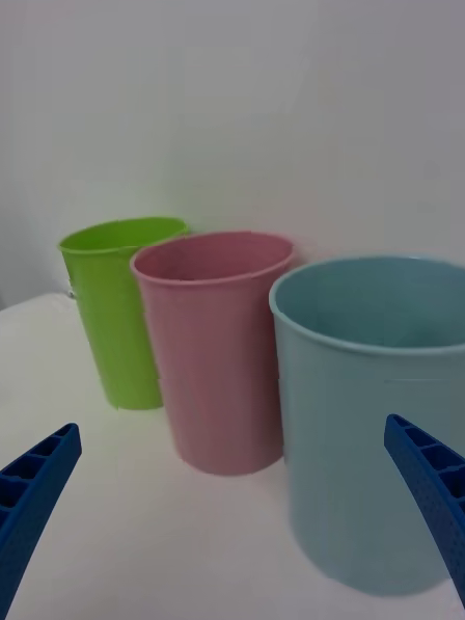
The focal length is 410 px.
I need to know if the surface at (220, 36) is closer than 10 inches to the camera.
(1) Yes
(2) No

(2) No

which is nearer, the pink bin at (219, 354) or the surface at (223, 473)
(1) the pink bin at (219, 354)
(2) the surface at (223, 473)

(1) the pink bin at (219, 354)

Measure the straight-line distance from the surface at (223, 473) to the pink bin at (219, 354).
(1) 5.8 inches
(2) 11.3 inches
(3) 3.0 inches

(1) 5.8 inches

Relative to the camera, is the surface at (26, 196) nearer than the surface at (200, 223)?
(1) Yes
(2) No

(2) No

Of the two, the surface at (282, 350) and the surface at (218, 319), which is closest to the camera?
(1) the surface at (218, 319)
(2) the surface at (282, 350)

(2) the surface at (282, 350)

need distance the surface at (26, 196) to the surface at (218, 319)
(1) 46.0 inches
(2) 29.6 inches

(2) 29.6 inches

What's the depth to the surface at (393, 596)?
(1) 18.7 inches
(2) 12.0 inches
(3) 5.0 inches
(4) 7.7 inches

(2) 12.0 inches

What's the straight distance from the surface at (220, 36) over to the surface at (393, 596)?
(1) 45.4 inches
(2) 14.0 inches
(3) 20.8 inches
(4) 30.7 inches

(3) 20.8 inches

